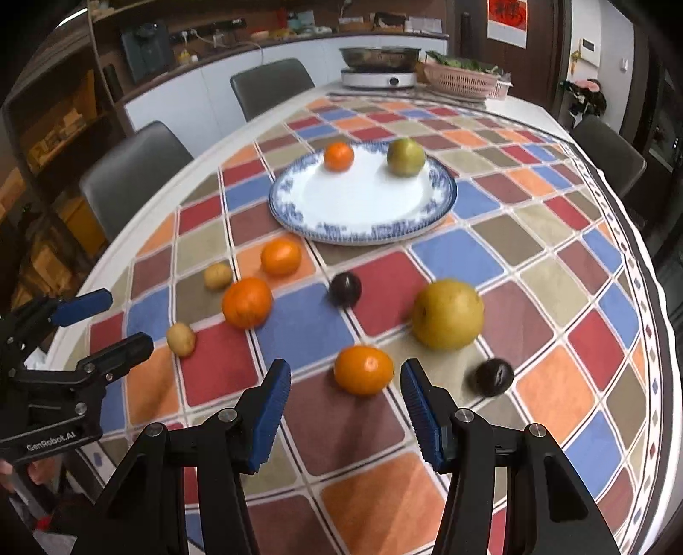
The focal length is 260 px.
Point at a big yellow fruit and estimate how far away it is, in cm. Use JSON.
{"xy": [447, 309], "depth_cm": 14.9}
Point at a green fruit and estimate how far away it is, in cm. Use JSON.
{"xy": [406, 156], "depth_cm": 27.1}
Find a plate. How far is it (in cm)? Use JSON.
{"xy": [363, 205], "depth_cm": 27.3}
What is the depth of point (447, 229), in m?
0.247
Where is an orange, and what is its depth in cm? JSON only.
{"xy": [363, 370], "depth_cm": 15.1}
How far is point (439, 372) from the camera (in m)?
0.170
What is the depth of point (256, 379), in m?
0.178
